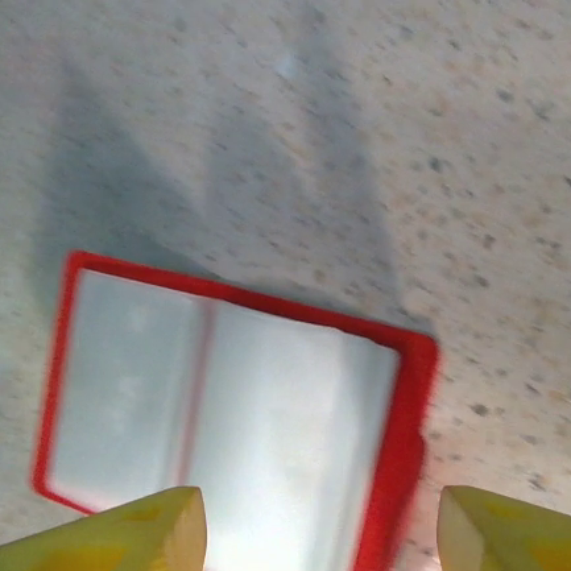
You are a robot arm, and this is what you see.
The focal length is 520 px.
From the fingertips, the distance to the open red wallet comes to 9 cm.
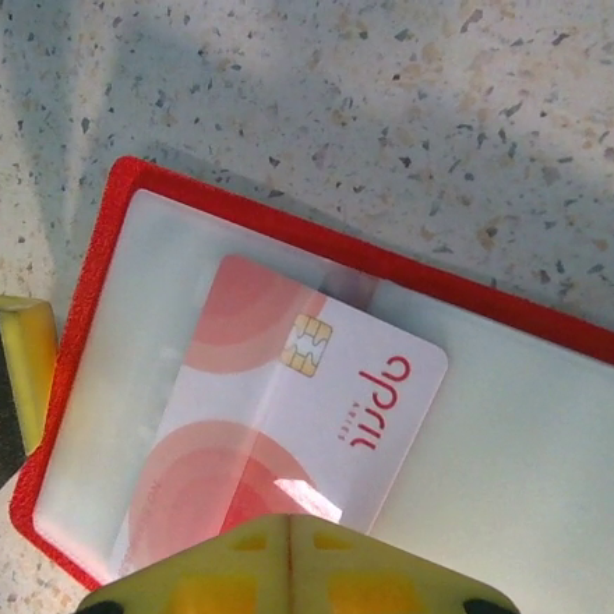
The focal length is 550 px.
From the fingertips, the distance to the card holder located at (253, 210) comes to 7 cm.
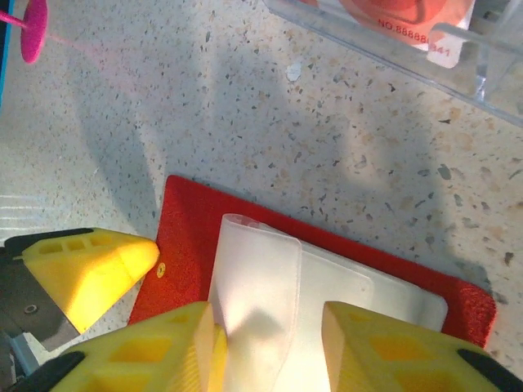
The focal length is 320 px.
From the fingertips, the distance to the open card holder located at (184, 216) comes to 9 cm.
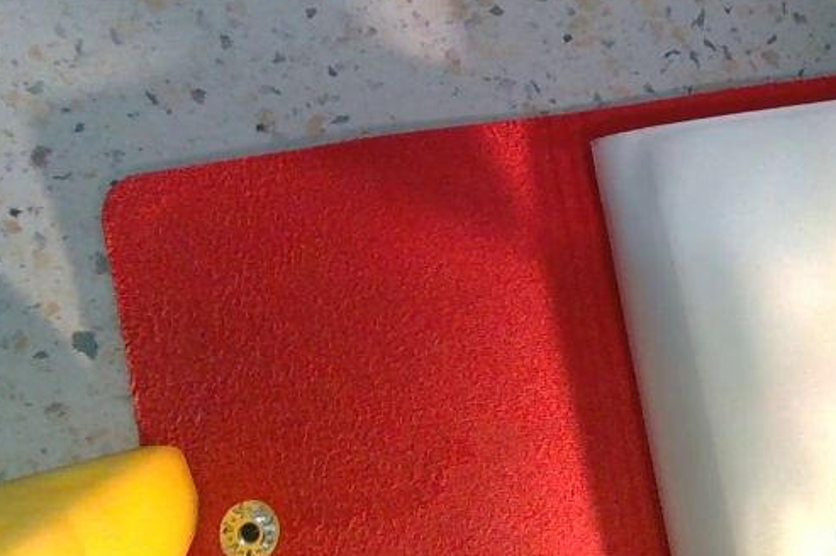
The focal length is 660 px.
From the fingertips, the distance to the red card holder located at (370, 351) comes to 3 cm.
